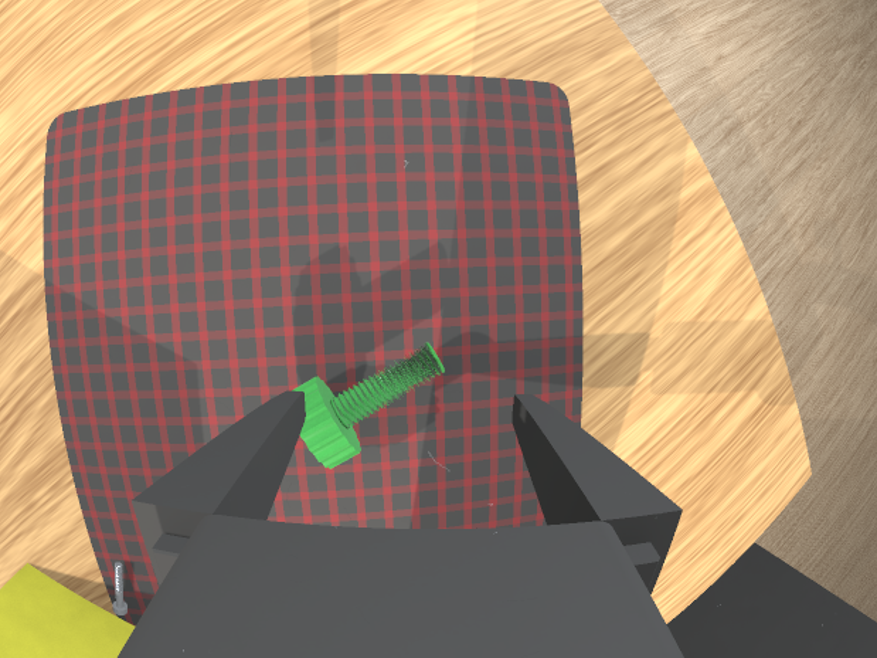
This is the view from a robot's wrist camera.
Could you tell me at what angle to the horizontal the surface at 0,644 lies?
90 deg
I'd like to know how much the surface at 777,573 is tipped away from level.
90 deg
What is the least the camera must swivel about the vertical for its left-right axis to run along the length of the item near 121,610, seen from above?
76 deg
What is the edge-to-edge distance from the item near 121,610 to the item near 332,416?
14.7 centimetres
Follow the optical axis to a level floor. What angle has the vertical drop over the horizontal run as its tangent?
77 deg
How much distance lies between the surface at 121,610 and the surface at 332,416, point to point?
19.3 centimetres
